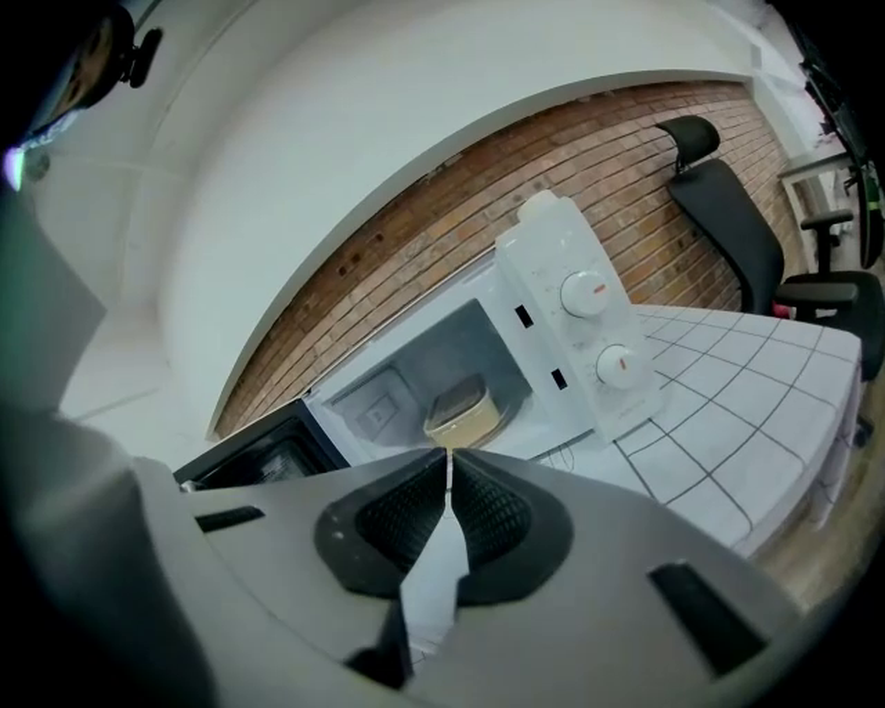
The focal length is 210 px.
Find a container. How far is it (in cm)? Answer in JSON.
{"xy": [463, 411], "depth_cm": 28.2}
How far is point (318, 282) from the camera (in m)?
0.762
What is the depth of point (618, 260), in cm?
52.3
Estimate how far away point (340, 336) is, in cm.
79.3
